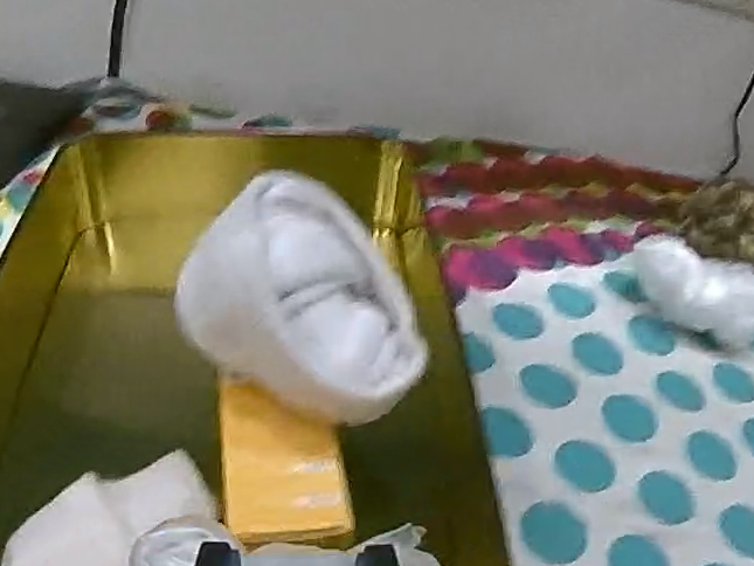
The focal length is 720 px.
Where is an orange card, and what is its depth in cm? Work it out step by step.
Position in the image: (284, 483)
Endpoints: (220, 461), (343, 461)
Size in pixels = 343 - 220 = 123 px
Real size ≈ 3.1 cm
Distance from the camera = focal length × real size / size in pixels = 720 × 3.1 / 123 = 18.1 cm
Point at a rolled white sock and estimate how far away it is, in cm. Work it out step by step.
Position in the image: (302, 302)
Endpoints: (212, 223), (402, 398)
Size in pixels = √((402 - 212)² + (398 - 223)²) = 258 px
Real size ≈ 6.2 cm
Distance from the camera = focal length × real size / size in pixels = 720 × 6.2 / 258 = 17.3 cm
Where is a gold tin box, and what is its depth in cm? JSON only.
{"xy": [27, 313], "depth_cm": 26.3}
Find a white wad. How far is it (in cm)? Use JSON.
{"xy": [85, 542], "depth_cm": 18.0}
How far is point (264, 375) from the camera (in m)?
0.18
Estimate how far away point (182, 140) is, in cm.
30.8
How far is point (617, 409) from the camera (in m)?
0.27
